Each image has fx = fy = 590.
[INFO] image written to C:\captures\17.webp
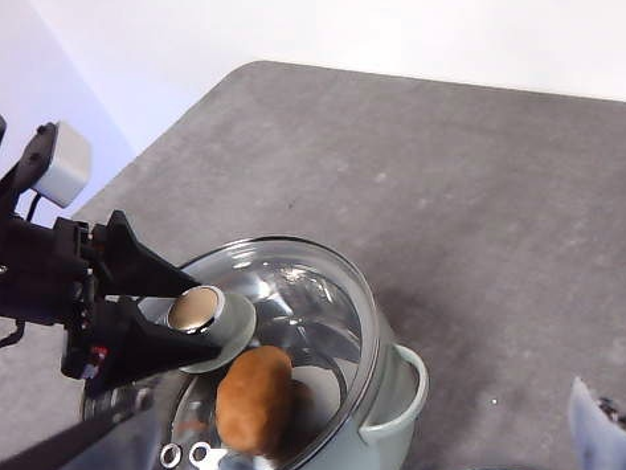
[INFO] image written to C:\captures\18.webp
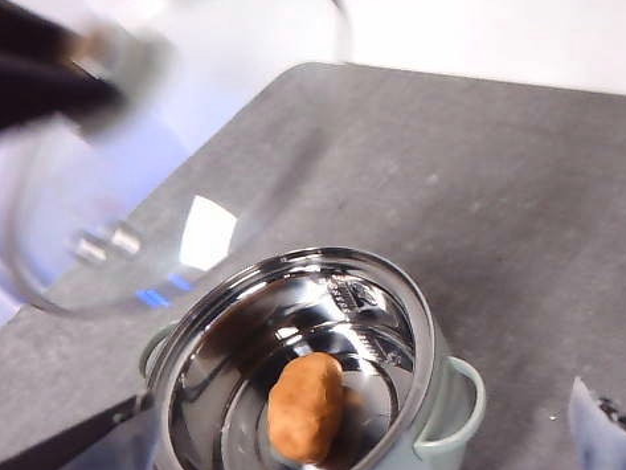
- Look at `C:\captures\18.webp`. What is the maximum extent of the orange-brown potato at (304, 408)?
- 8.9 cm
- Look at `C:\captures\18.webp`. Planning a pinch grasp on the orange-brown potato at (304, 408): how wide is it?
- 6.1 cm
